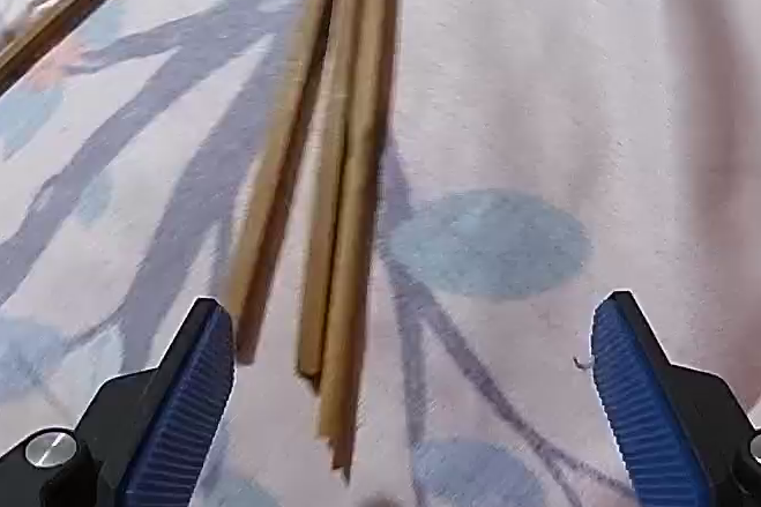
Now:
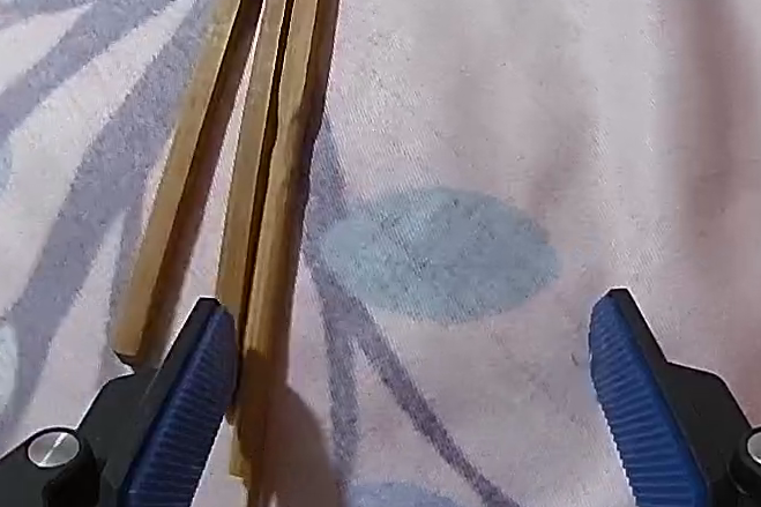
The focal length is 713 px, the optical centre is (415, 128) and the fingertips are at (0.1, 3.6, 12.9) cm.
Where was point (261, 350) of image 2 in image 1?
[343, 332]
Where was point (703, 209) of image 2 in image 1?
[713, 201]
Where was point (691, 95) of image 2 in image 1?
[701, 105]
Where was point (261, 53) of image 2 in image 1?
[332, 85]
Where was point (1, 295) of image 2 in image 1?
[105, 300]
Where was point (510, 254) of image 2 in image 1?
[550, 243]
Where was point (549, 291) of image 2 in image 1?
[583, 273]
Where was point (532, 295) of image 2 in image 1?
[569, 276]
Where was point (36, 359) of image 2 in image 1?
[140, 354]
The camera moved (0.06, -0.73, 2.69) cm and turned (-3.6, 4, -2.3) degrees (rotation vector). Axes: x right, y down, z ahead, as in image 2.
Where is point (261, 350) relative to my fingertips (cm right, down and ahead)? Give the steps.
In image 1: (343, 332)
Lens distortion: small
Without the rotation = (343, 332) rotated by (3.6, -4, 2.3) degrees = (287, 282)
Parallax in y = 282 - 350 = -68 px
Pixels from centre = 282 - 128 = 154 px
Depth = (focal length * move down - pixels from centre * move ahead) / parallax = (713 * (-0.73) - 154 * 2.69) / (-68) = (-520.49 - 414.26) / (-68) = -934.75 / (-68) = 13.7 cm
Right of the camera ~ -3.1 cm
Down from the camera ~ 4.5 cm
Offset = (right, down, depth) - fingertips = (-3.1, 4.5, 13.7) - (0.1, 3.6, 12.9) = (-3.2, 0.9, 0.8) cm
Between the fingers? maybe
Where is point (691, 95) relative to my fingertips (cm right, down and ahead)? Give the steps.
In image 1: (701, 105)
Lens distortion: too large to triangulate
Depth ~ 13.9 cm
Right of the camera ~ 5.7 cm
Down from the camera ~ -0.7 cm
Offset = (right, down, depth) - fingertips = (5.7, -0.7, 13.9) - (0.1, 3.6, 12.9) = (5.6, -4.3, 1.0) cm
Between the fingers? no
